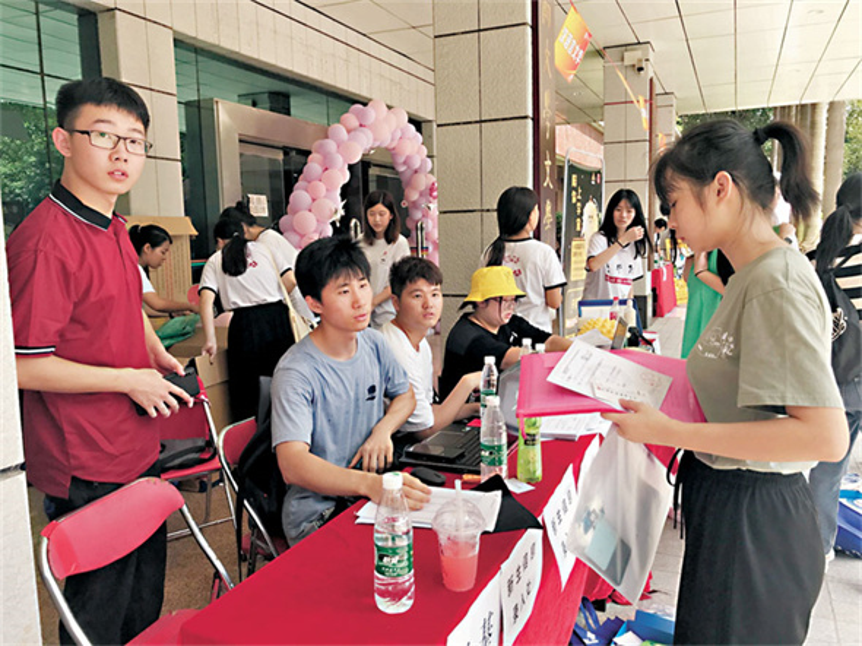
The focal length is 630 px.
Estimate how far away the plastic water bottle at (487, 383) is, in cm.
196.1
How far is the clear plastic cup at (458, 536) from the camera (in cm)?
108.6
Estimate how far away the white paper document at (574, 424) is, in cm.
202.0
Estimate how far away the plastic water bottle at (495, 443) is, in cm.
158.6
